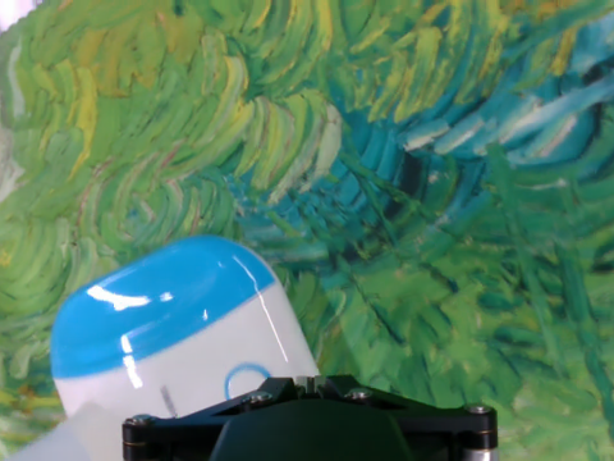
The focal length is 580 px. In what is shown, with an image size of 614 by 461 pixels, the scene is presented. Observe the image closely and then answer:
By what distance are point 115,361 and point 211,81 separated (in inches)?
6.35

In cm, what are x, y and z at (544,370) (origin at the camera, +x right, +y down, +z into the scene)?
(11.2, 6.6, 27.2)

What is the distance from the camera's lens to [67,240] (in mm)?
355

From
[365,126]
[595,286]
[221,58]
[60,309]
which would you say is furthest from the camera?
[60,309]

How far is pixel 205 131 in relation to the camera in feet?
1.044

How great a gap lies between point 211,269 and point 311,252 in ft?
0.174

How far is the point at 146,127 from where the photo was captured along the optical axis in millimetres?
330

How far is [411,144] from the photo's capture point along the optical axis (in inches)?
11.09

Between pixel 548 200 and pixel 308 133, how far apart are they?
0.395 feet

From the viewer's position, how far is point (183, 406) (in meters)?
0.303

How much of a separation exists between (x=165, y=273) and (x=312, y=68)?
132mm

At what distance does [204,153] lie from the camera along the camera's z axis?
0.320 metres

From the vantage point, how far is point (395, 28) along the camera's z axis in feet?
0.914

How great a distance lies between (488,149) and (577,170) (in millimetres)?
40

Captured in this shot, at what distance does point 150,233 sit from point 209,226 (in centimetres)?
4.0

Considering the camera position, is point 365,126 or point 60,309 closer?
point 365,126

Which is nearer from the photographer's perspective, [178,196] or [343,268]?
[343,268]

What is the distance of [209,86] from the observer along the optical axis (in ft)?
1.032

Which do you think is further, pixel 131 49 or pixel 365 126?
pixel 131 49

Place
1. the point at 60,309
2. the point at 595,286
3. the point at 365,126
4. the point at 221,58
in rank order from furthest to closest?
the point at 60,309
the point at 221,58
the point at 365,126
the point at 595,286

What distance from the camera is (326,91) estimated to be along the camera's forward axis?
293mm

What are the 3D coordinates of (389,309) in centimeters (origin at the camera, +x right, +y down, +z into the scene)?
(4.2, 4.0, 29.4)

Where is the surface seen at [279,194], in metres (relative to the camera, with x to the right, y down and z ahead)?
(-0.015, -0.019, 0.308)
